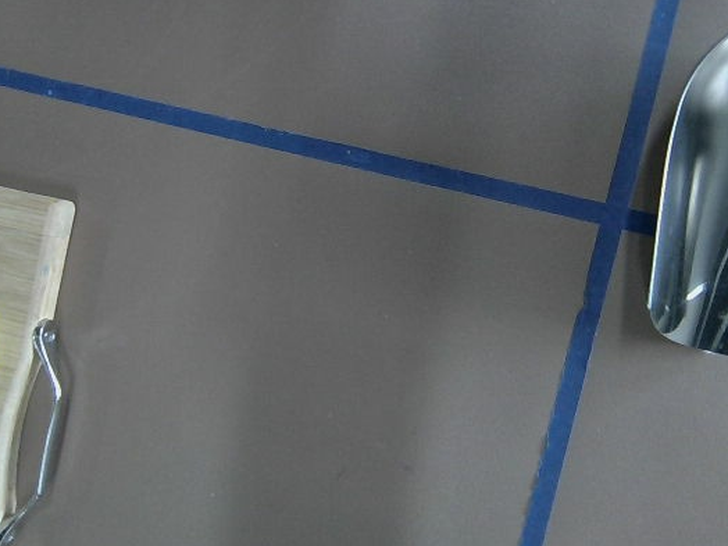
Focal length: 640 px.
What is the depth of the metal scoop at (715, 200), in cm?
26.9
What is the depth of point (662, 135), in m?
0.294
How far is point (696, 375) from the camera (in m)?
0.290
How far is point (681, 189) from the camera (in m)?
0.271
